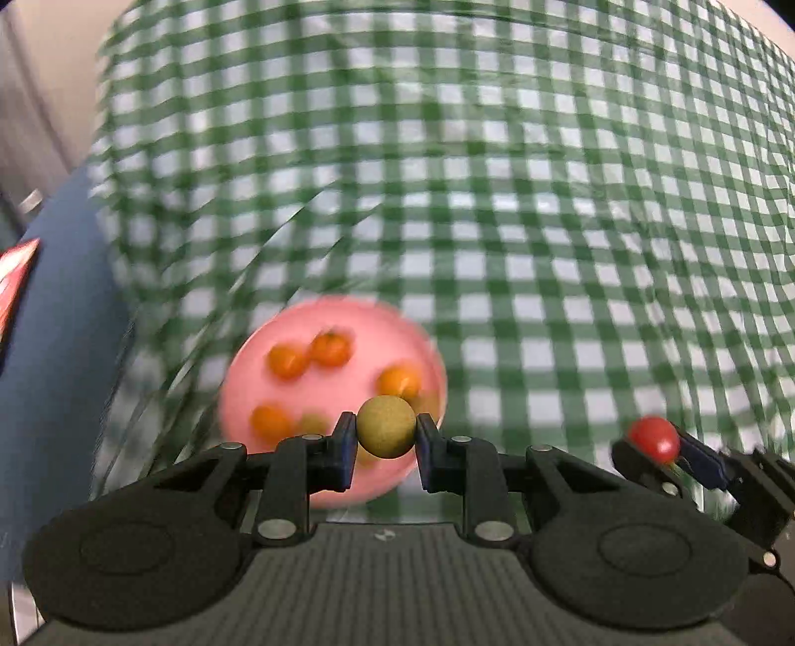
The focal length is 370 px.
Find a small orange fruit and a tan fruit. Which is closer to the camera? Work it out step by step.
Small orange fruit: pixel (332, 346), depth ≈ 33.2 cm
Tan fruit: pixel (385, 420), depth ≈ 12.9 cm
Comparison: 12.9 < 33.2
Answer: tan fruit
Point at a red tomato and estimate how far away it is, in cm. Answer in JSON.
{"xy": [655, 436], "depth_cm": 14.9}
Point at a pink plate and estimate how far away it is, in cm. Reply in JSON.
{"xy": [385, 339], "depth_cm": 35.4}
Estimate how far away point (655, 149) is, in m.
0.423
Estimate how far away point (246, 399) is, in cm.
32.1
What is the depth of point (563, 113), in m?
0.439
